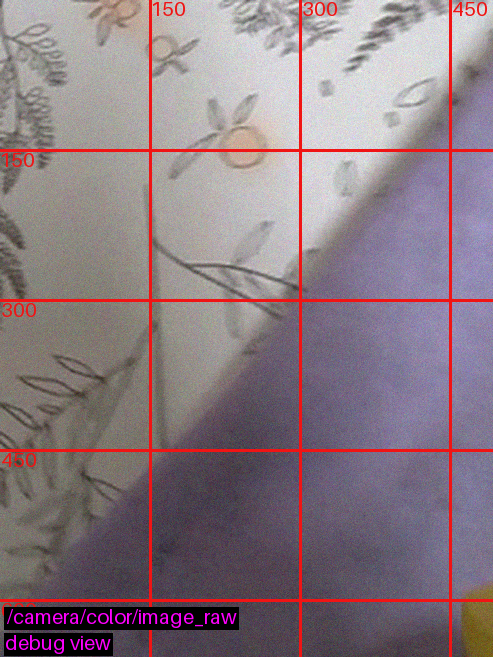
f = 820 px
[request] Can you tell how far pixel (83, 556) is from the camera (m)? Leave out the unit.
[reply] 0.121
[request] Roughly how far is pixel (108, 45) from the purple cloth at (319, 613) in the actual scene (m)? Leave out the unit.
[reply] 0.107
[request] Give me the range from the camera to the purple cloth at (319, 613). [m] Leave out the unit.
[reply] 0.118
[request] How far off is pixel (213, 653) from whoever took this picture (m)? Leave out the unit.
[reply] 0.116
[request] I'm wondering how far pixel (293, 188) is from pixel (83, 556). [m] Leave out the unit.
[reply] 0.069
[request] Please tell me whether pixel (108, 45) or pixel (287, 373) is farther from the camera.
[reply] pixel (108, 45)
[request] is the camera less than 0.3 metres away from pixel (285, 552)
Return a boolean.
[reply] true
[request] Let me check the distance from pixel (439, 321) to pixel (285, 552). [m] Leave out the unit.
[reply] 0.043
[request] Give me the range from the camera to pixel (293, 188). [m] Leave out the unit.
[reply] 0.142
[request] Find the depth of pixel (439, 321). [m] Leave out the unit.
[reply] 0.133
